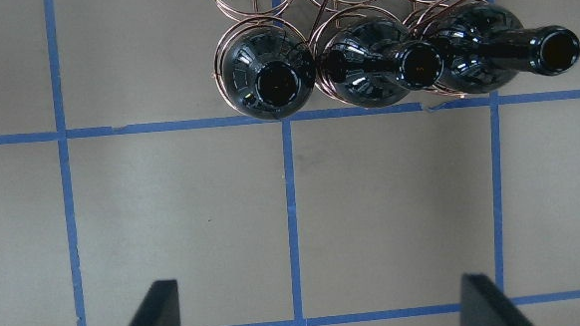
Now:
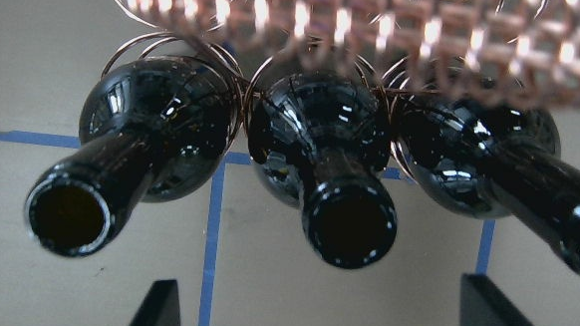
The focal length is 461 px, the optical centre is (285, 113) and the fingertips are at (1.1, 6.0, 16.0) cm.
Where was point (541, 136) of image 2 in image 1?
[510, 26]
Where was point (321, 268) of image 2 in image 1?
[376, 189]
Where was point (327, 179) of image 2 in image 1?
[398, 50]
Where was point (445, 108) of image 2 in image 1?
[449, 27]
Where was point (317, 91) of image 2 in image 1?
[366, 28]
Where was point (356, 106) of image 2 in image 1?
[396, 32]
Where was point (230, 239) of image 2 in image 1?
[303, 179]
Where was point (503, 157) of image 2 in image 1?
[491, 40]
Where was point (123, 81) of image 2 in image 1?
[243, 47]
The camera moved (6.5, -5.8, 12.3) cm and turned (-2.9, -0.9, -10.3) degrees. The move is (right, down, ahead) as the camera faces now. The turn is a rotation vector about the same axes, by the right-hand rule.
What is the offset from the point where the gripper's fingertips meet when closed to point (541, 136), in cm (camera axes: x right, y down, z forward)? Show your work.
Same point in image 1: (510, 26)
Lens distortion: small
Without the rotation = (510, 26) rotated by (2.9, 0.9, 10.3) degrees = (535, 44)
Parallax in y = 44 - 136 = -92 px
Pixels from centre = 44 - 113 = -69 px
Depth = (focal length * move down - pixels from centre * move ahead) / parallax = (461 * (-5.8) - (-69) * 12.3) / (-92) = (-2673.8 - (-848.7)) / (-92) = -1825.1 / (-92) = 19.8 cm
Right of the camera = (x - centre x) * depth / focal length = (541 - 285) * 19.8 / 461 = 11.0 cm
Down from the camera = (y - centre y) * depth / focal length = (136 - 113) * 19.8 / 461 = 1.0 cm
Offset = (right, down, depth) - fingertips = (11.0, 1.0, 19.8) - (1.1, 6.0, 16.0) = (9.9, -5.0, 3.8) cm
Between the fingers? no
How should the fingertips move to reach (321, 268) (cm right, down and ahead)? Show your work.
Same point in image 1: (376, 189)
Lens distortion: small
Without the rotation = (376, 189) rotated by (2.9, 0.9, 10.3) degrees = (370, 181)
Parallax in y = 181 - 268 = -87 px
Pixels from centre = 181 - 113 = 68 px
Depth = (focal length * move down - pixels from centre * move ahead) / parallax = (461 * (-5.8) - 68 * 12.3) / (-87) = (-2673.8 - 836.4) / (-87) = -3510.2 / (-87) = 40.3 cm
Right of the camera = (x - centre x) * depth / focal length = (321 - 285) * 40.3 / 461 = 3.1 cm
Down from the camera = (y - centre y) * depth / focal length = (268 - 113) * 40.3 / 461 = 13.5 cm
Offset = (right, down, depth) - fingertips = (3.1, 13.5, 40.3) - (1.1, 6.0, 16.0) = (2.0, 7.5, 24.3) cm
Between the fingers? no
